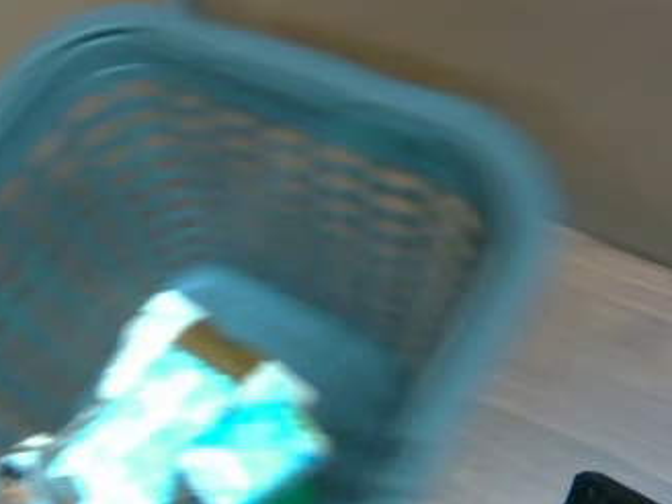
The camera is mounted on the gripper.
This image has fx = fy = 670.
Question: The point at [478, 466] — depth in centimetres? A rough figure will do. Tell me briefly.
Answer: Around 52 cm.

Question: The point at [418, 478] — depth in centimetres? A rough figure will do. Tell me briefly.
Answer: Around 25 cm.

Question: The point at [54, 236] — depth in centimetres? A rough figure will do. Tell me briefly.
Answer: Around 43 cm.

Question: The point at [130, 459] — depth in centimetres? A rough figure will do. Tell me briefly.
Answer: Around 44 cm.

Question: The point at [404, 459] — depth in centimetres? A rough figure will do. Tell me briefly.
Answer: Around 25 cm.

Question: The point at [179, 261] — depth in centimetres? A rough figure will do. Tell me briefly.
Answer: Around 55 cm.

